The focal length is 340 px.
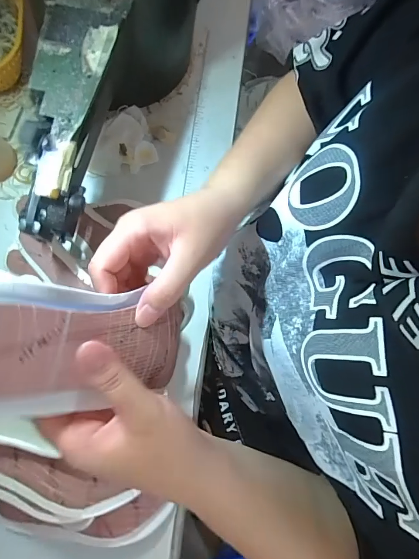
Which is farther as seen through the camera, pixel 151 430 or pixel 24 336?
pixel 151 430

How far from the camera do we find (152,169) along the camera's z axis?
0.487 metres

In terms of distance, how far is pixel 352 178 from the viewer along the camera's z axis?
0.714 feet

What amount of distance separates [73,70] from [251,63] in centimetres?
122.3

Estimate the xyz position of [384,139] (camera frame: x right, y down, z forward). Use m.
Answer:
(0.100, -0.084, 0.207)

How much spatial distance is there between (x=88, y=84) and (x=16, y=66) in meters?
0.219

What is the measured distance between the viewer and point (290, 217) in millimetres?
256

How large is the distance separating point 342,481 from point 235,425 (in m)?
0.284

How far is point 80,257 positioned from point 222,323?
7.72 inches

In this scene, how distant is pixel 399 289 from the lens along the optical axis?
201 mm

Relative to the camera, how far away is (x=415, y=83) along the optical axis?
19.9cm

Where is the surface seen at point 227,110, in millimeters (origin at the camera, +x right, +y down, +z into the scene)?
(26, -273, 521)

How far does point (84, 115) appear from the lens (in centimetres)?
29.5

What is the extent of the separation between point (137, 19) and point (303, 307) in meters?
0.427

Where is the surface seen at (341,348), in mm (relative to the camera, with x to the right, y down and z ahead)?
(76, 38, 224)

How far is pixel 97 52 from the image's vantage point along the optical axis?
300mm

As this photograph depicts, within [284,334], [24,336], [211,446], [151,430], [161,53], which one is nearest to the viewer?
[24,336]

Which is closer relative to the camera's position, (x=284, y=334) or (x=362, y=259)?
(x=362, y=259)

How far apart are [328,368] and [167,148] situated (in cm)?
39.2

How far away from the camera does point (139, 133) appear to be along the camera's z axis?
18.95 inches

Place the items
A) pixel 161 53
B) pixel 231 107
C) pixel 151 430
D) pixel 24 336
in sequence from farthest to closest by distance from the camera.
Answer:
pixel 231 107 → pixel 161 53 → pixel 151 430 → pixel 24 336

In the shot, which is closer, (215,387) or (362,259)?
(362,259)

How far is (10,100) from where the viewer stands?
44.7 cm
